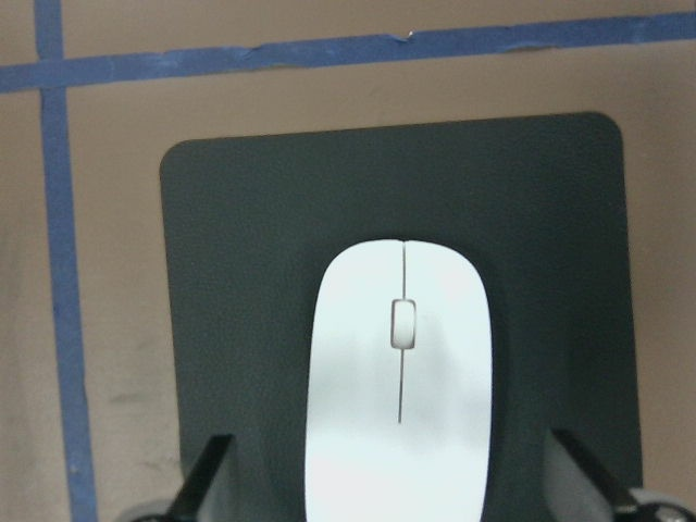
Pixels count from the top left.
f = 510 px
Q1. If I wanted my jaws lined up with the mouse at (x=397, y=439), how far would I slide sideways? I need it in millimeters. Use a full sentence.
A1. The lateral shift required before the jaws line up with the mouse at (x=397, y=439) is 3 mm to the right.

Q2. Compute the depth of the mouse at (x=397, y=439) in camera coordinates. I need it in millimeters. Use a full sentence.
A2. Measured from the camera, the mouse at (x=397, y=439) is 159 mm away.

